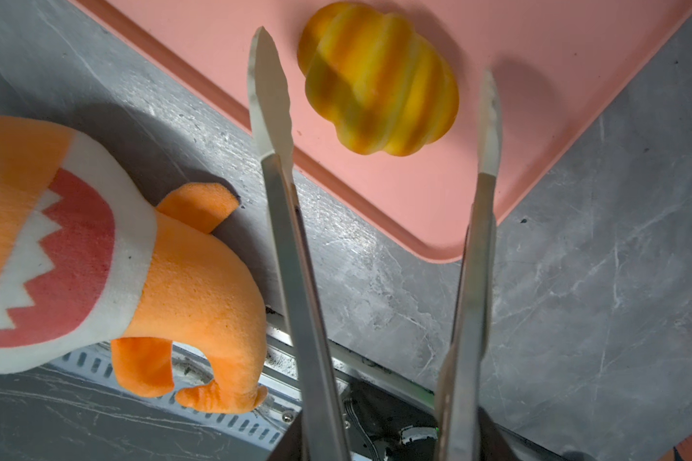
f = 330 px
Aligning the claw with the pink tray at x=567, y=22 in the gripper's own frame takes 10.6 centimeters right and 10.7 centimeters up.
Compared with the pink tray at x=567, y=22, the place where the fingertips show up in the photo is lower.
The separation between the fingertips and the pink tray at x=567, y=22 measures 22.2 centimeters.
